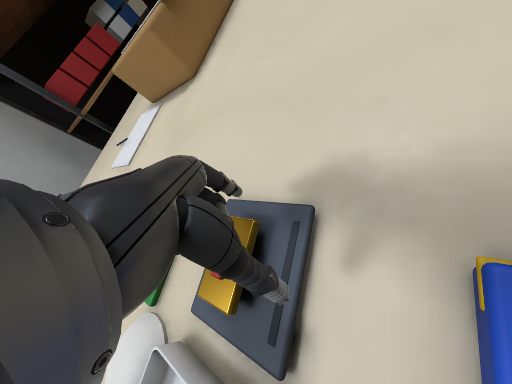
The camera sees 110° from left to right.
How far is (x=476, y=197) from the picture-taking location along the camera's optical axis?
5.15 inches

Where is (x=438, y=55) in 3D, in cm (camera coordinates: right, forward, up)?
(18.9, 18.8, 14.1)

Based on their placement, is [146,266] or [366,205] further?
[366,205]

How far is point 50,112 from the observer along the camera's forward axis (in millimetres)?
1793

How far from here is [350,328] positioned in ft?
0.463

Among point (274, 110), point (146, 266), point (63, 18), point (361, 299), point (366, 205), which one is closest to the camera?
point (146, 266)

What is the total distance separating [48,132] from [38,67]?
0.618m

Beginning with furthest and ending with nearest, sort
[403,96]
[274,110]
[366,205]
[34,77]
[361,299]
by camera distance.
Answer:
[34,77] > [274,110] > [403,96] > [366,205] > [361,299]

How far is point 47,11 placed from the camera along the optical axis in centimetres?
176.1

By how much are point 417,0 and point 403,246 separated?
0.313 meters

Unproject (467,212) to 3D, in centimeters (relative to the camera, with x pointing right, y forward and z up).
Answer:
(15.2, 13.0, -1.5)

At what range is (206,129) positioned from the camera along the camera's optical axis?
16.87 inches

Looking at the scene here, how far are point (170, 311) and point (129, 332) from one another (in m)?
0.061

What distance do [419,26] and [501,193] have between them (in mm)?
217

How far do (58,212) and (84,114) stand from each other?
1.945m

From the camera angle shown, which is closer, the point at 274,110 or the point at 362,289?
the point at 362,289

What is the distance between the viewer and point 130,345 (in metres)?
0.236

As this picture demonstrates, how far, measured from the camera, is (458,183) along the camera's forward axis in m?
0.139

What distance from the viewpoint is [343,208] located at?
0.591 feet

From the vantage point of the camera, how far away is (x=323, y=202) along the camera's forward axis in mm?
194

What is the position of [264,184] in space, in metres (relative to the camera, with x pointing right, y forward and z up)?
(0.012, 0.253, 0.010)

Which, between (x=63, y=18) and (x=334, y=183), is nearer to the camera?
(x=334, y=183)

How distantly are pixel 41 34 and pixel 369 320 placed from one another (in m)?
3.117
